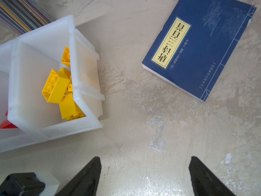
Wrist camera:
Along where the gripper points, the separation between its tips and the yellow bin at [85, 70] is 139 mm.
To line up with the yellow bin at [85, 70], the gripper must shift left.
